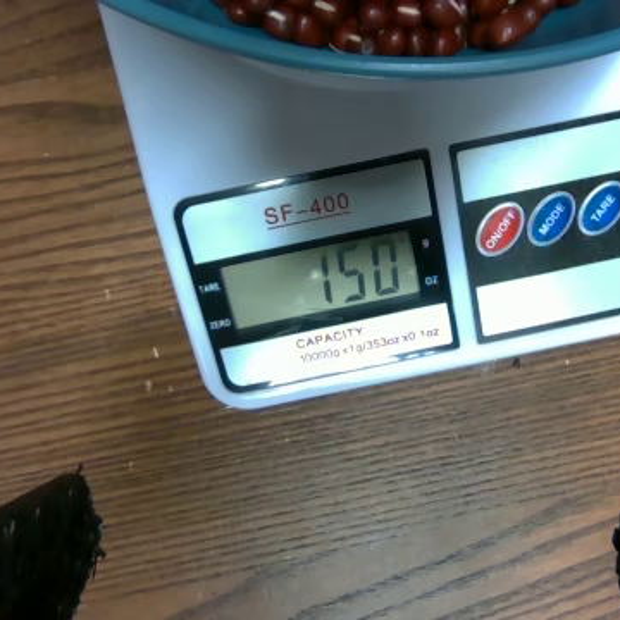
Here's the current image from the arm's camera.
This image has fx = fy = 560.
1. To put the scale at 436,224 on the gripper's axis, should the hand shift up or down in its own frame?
Up.
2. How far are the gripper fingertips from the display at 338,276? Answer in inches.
2.9 inches.
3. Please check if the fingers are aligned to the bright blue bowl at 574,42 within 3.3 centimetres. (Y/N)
N.
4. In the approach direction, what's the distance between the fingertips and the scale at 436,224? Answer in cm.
7.5 centimetres.
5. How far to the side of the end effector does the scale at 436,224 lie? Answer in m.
0.018 metres right.
